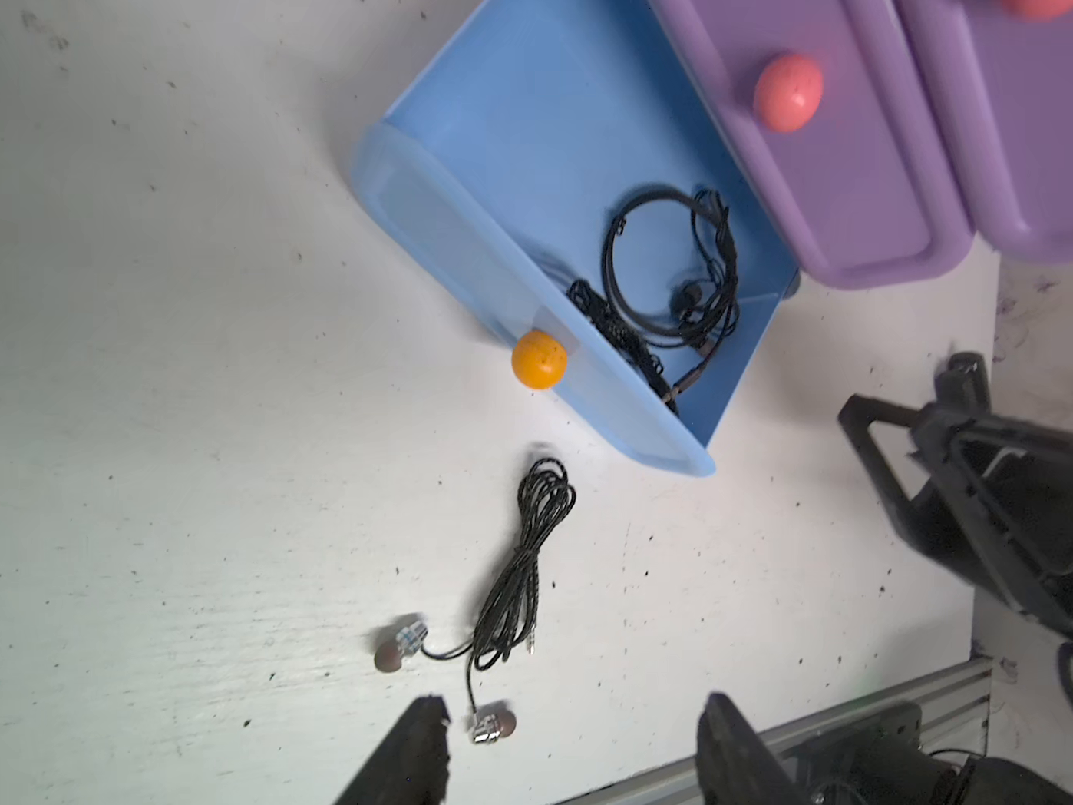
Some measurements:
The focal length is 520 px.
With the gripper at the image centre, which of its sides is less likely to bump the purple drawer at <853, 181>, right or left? left
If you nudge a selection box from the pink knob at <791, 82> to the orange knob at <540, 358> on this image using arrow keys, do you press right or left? left
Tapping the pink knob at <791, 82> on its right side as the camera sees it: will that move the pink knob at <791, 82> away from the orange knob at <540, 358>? no
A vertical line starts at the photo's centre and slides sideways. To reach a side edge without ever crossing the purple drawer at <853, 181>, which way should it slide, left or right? left
